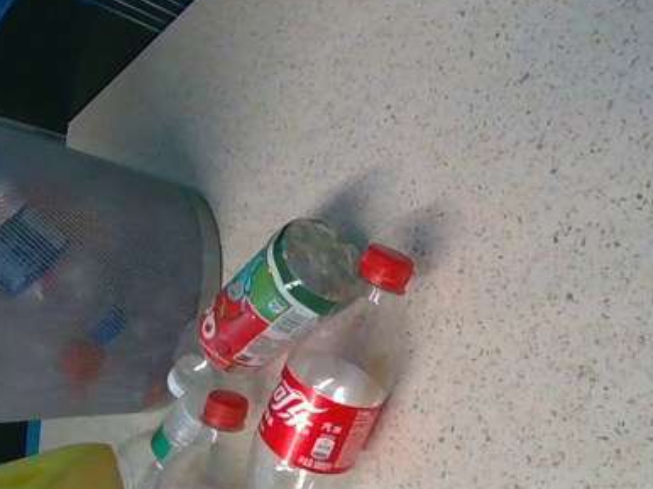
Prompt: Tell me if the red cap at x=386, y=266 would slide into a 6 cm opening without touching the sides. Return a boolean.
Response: true

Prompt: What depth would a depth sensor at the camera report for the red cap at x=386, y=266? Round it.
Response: That's 37 cm.

